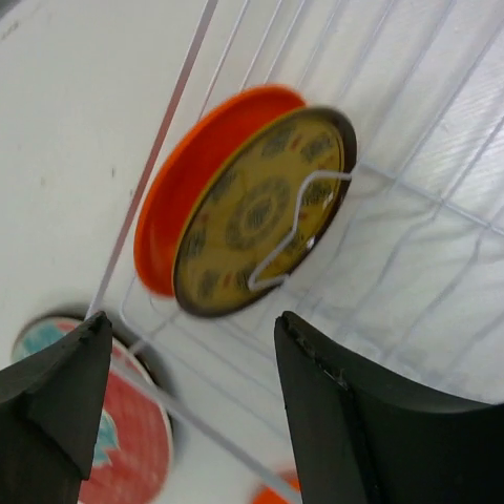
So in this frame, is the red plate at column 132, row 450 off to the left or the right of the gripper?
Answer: Left
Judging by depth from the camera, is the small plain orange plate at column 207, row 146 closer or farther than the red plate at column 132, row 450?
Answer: Closer
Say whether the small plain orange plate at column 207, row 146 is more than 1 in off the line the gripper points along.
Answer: No
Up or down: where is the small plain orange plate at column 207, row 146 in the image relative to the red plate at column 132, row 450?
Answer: Up
